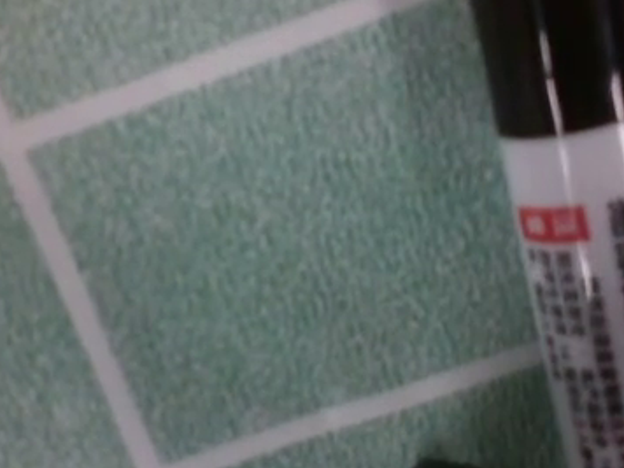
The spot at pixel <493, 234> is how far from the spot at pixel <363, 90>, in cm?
1.9

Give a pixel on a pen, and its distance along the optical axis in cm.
<605, 288>, 9.0 centimetres

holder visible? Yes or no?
No

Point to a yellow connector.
Yellow connector not found

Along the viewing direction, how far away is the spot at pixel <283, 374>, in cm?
10.5

